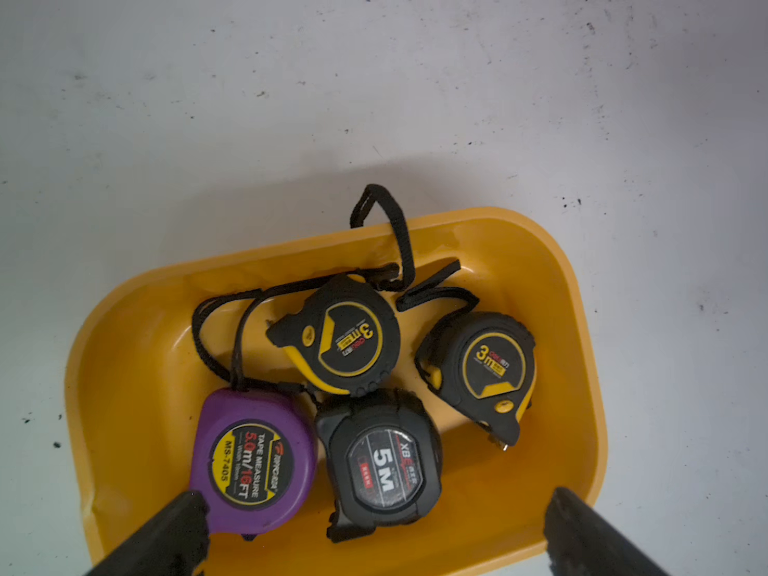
**Question:** Tell me how much farther the gripper must advance to line up with the black tape measure at 377,432.
A: 7.7 centimetres B: 3.5 centimetres C: 16.9 centimetres
**Answer:** A

**Question:** Is the gripper's aim off the black tape measure at 377,432 by no more than 2 centimetres?
A: No B: Yes
**Answer:** A

